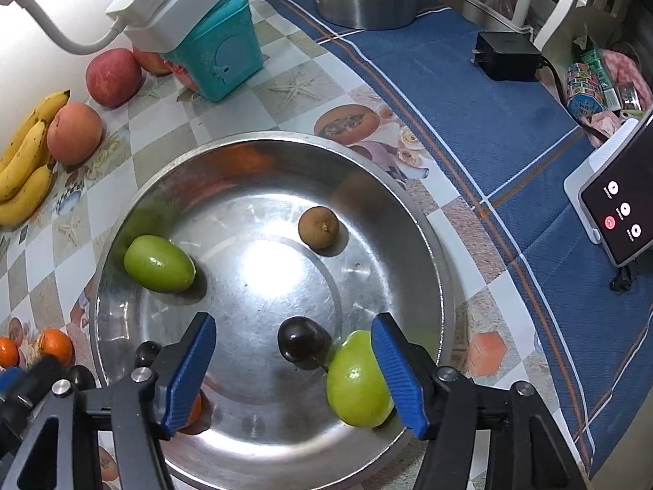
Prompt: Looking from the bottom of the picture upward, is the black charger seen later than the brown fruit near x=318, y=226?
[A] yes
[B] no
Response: A

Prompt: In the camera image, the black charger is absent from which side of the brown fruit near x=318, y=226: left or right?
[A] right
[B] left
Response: B

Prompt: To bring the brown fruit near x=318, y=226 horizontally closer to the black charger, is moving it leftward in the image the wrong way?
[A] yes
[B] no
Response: A

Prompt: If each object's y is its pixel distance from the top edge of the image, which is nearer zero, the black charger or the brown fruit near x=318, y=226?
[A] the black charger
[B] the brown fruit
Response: A

